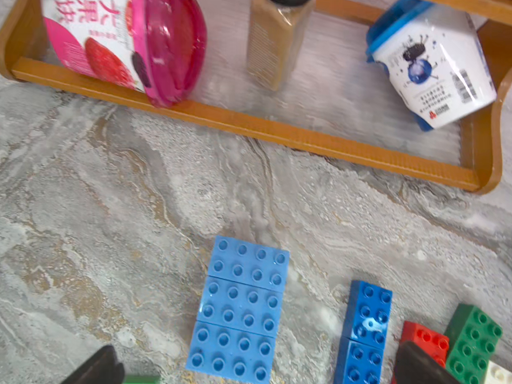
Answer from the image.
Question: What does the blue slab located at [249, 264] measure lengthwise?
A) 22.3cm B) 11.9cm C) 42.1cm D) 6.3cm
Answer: D)

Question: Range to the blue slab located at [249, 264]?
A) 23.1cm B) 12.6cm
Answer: A)

